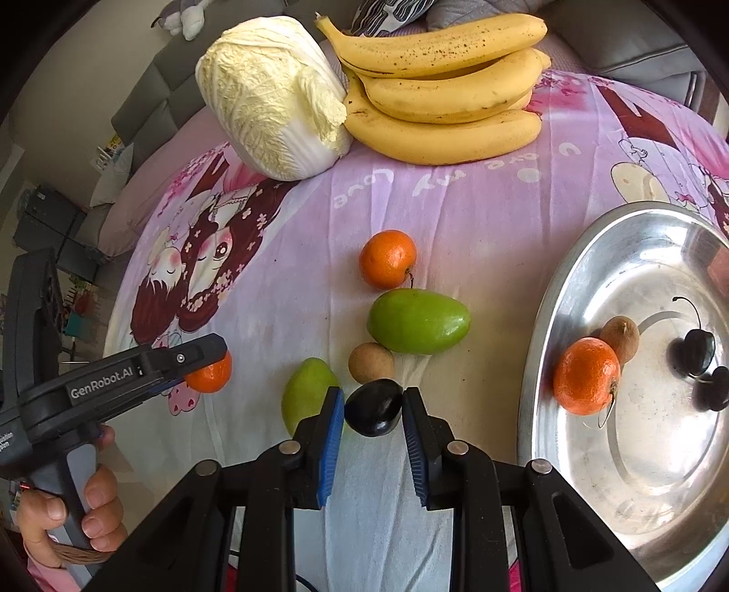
(1) distance from camera to the spot at pixel 205,523?
Solution: 1.7 inches
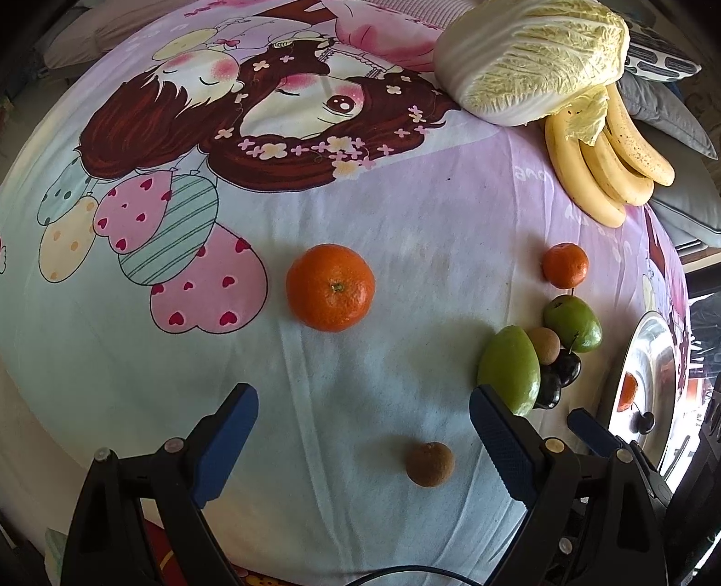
(2) distance from camera to the spot at pixel 173,305?
Solution: 4.8 inches
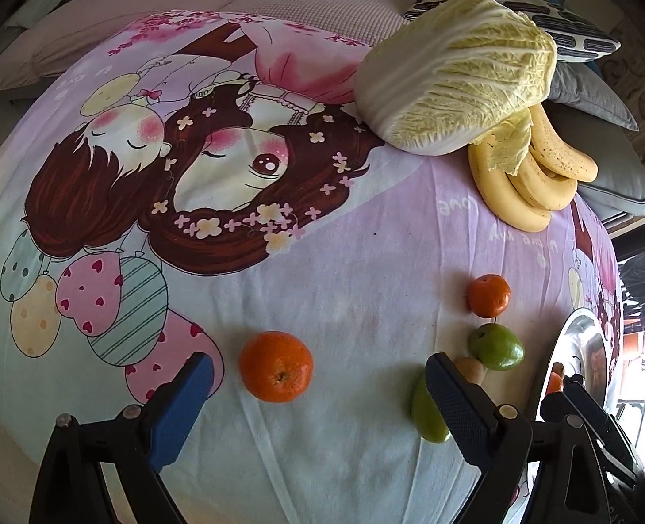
(3) distance from camera to the spot at pixel 167,155?
Solution: 6.8 inches
